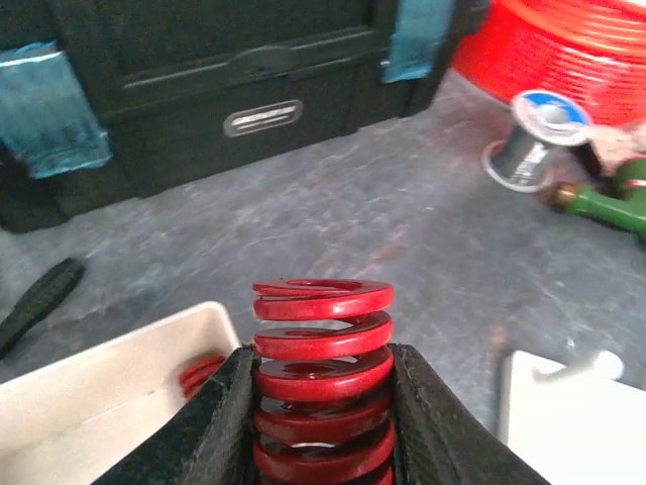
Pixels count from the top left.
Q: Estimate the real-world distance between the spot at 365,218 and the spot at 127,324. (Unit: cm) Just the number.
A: 19.4
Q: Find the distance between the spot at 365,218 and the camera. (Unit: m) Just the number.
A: 0.329
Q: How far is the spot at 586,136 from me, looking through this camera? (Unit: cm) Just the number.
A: 31.6
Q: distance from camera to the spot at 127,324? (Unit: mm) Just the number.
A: 264
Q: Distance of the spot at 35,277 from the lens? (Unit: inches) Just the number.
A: 10.9
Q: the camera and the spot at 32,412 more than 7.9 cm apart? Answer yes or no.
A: Yes.
